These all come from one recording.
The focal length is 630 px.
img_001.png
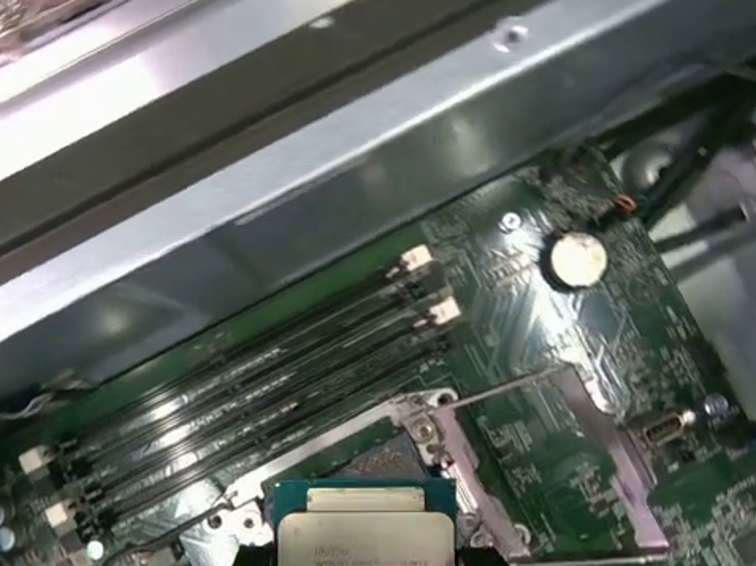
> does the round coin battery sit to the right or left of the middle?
right
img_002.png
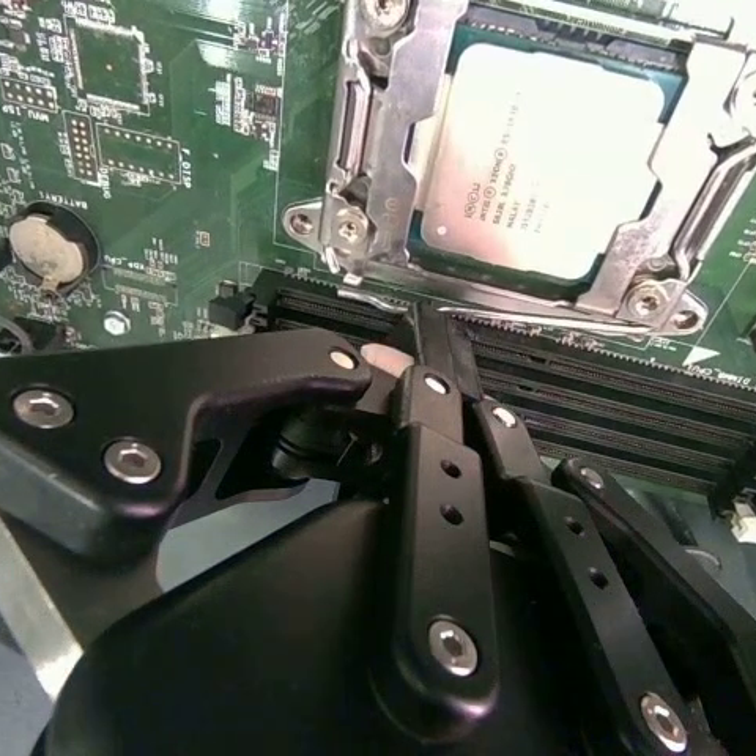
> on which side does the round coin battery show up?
left
